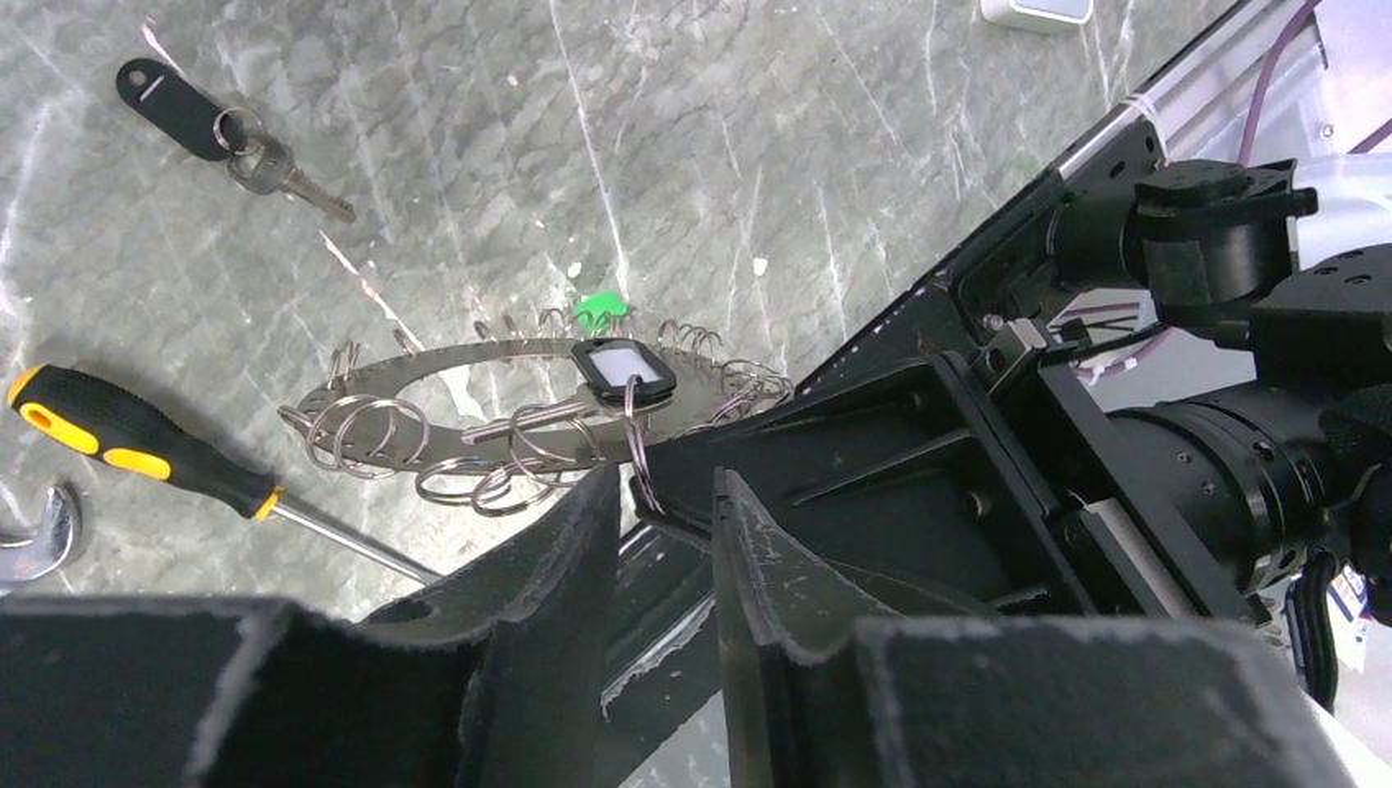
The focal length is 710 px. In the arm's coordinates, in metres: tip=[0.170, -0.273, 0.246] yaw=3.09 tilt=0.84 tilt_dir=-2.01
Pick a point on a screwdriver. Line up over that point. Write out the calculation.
Screwdriver: pixel (79, 409)
Where the gripper would land: (634, 461)
Gap right in the picture ≈ -0.168 m
Gap up in the picture ≈ -0.007 m (as if seen from straight overhead; perspective puts the point's pixel above the landing spot)
Picture right, in the arm's axes = (cos(yaw), sin(yaw)) = (cos(3.09), sin(3.09)) = (-0.999, 0.052)
Picture up, in the arm's axes = (-sin(yaw), cos(yaw)) = (-0.052, -0.999)
Move = gap right × picture right + gap up × picture up = -0.168 × (-0.999, 0.052) + (-0.007) × (-0.052, -0.999) = (0.168, -0.002) m
Target = tip + move = (0.170, -0.273) + (0.168, -0.002) = (0.338, -0.275) m
Length of the move = √(0.168² + (-0.002)²) = 0.168 m
Lined up before moving (within 0.02 m)? 0.168 ≥ 0.02, so no
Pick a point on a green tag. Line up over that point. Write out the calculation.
Green tag: pixel (601, 307)
Where the gripper would land: (634, 461)
Gap right in the picture ≈ 0.051 m (as if seen from straight overhead; perspective puts the point's pixel left of the landing spot)
Gap up in the picture ≈ 0.036 m
Picture right, in the arm's axes = (cos(yaw), sin(yaw)) = (cos(3.09), sin(3.09)) = (-0.999, 0.052)
Picture up, in the arm's axes = (-sin(yaw), cos(yaw)) = (-0.052, -0.999)
Move = gap right × picture right + gap up × picture up = 0.051 × (-0.999, 0.052) + 0.036 × (-0.052, -0.999) = (-0.053, -0.033) m
Target = tip + move = (0.170, -0.273) + (-0.053, -0.033) = (0.117, -0.306) m
Length of the move = √((-0.053)² + (-0.033)²) = 0.062 m
Lined up before moving (within 0.02 m)? 0.062 ≥ 0.02, so no
